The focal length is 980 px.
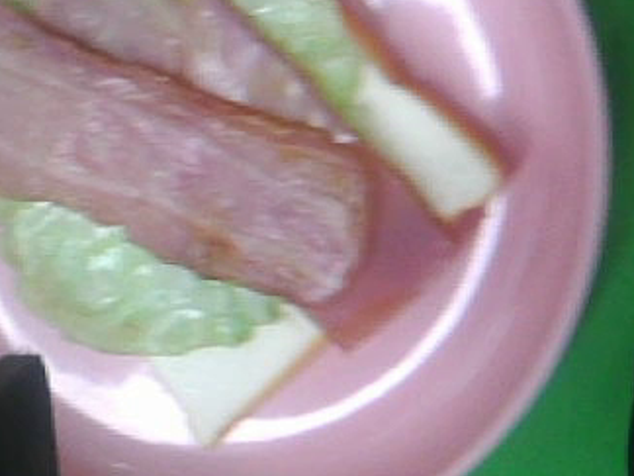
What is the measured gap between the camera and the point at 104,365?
0.287 m

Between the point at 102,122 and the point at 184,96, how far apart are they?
0.082ft

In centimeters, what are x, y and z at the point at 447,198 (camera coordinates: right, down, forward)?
(3.2, -1.0, 24.1)

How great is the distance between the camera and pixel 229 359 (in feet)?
0.860

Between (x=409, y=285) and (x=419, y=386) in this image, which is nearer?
(x=409, y=285)

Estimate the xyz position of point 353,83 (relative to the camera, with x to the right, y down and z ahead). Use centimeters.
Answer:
(0.9, -3.8, 23.8)

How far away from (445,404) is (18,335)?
0.125 m

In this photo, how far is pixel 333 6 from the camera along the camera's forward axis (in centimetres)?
23.4

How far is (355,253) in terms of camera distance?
24.2 centimetres

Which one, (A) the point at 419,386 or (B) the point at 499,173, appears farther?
(A) the point at 419,386

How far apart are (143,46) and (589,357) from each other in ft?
0.468

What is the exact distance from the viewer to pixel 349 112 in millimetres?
238

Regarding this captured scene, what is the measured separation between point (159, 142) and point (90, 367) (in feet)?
0.253

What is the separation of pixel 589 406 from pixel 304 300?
0.274ft

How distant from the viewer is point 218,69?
240 millimetres

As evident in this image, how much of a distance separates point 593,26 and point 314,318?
10.3cm

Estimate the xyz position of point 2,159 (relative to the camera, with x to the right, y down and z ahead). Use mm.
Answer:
(-84, -21, 264)

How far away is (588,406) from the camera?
267 millimetres

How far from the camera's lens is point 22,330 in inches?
11.39

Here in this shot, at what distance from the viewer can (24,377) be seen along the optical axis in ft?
0.361
